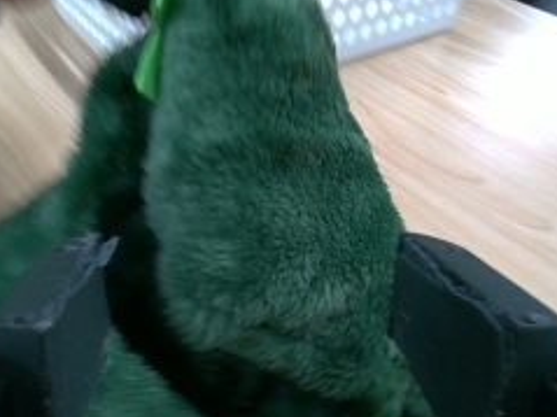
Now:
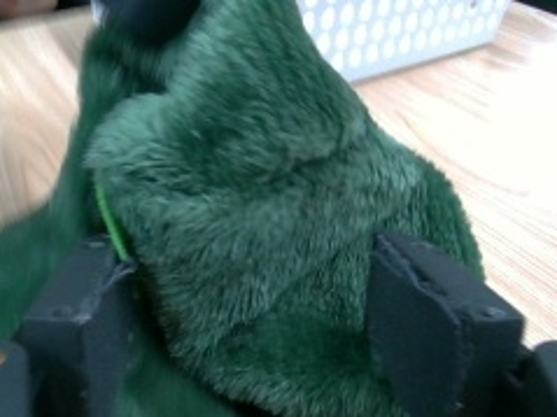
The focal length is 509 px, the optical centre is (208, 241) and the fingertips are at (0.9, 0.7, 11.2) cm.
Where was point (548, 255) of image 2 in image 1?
[498, 241]
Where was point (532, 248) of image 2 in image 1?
[484, 234]
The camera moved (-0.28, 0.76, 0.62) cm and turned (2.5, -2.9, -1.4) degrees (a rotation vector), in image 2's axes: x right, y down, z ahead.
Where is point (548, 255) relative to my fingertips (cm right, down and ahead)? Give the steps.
Same point in image 1: (498, 241)
Lens distortion: small
Without the rotation = (498, 241) rotated by (-2.5, 2.9, 1.4) degrees = (533, 271)
Parallax in y = 271 - 255 = 16 px
Pixels from centre = 271 - 241 = 30 px
Depth = (focal length * move down - pixels from centre * move ahead) / parallax = (509 * 0.76 - 30 * 0.62) / 16 = (386.84 - 18.6) / 16 = 368.24 / 16 = 23.0 cm
Right of the camera = (x - centre x) * depth / focal length = (548 - 208) * 23.0 / 509 = 15.4 cm
Down from the camera = (y - centre y) * depth / focal length = (255 - 241) * 23.0 / 509 = 0.6 cm
From the fingertips = (right, down, depth) - fingertips = (15.4, 0.6, 23.0) - (0.9, 0.7, 11.2) = (14.5, -0.1, 11.8) cm
Would the fingertips close on that exact spot? no
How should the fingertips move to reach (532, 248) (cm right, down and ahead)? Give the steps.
Same point in image 1: (484, 234)
Lens distortion: small
Without the rotation = (484, 234) rotated by (-2.5, 2.9, 1.4) degrees = (518, 264)
Parallax in y = 264 - 248 = 16 px
Pixels from centre = 264 - 241 = 23 px
Depth = (focal length * move down - pixels from centre * move ahead) / parallax = (509 * 0.76 - 23 * 0.62) / 16 = (386.84 - 14.26) / 16 = 372.58 / 16 = 23.3 cm
Right of the camera: about 15.0 cm
Down from the camera: about 0.3 cm
From the fingertips = (right, down, depth) - fingertips = (15.0, 0.3, 23.3) - (0.9, 0.7, 11.2) = (14.1, -0.4, 12.1) cm
Would the fingertips close on that exact spot? no
